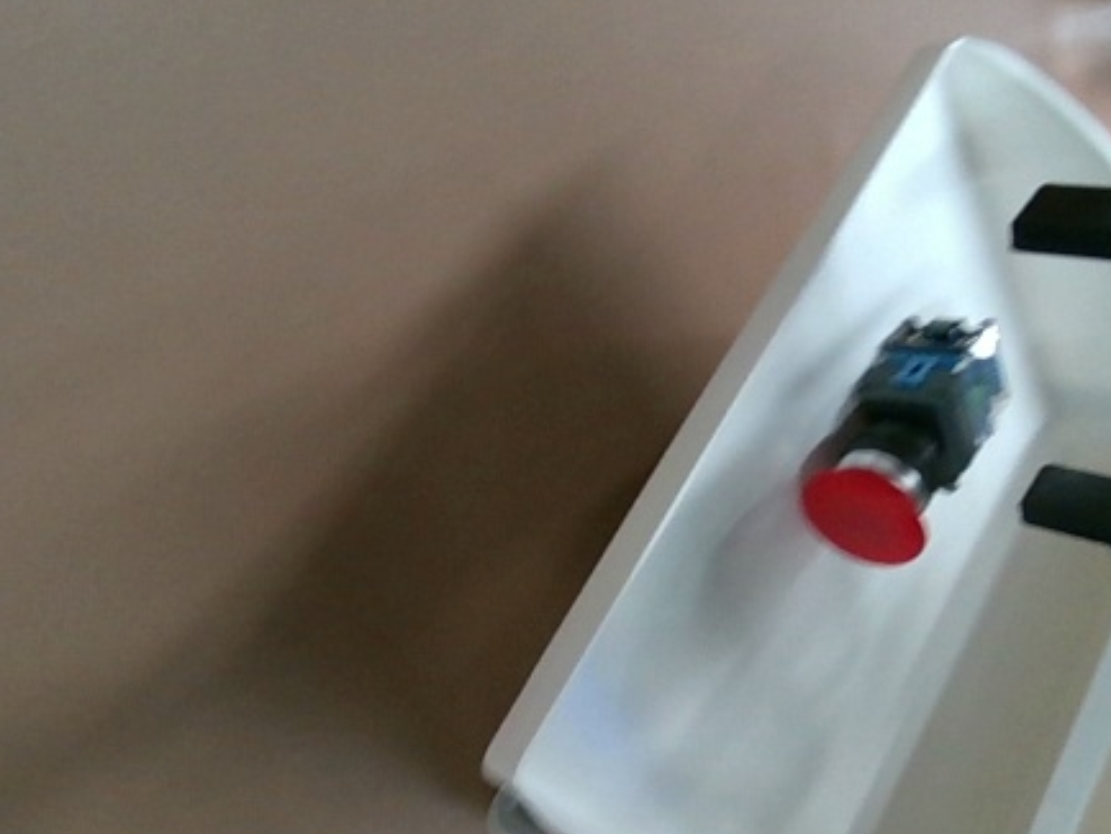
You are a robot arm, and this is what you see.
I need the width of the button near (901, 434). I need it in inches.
Roughly 1.6 inches
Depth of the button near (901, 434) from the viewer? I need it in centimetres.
Roughly 28.8 centimetres
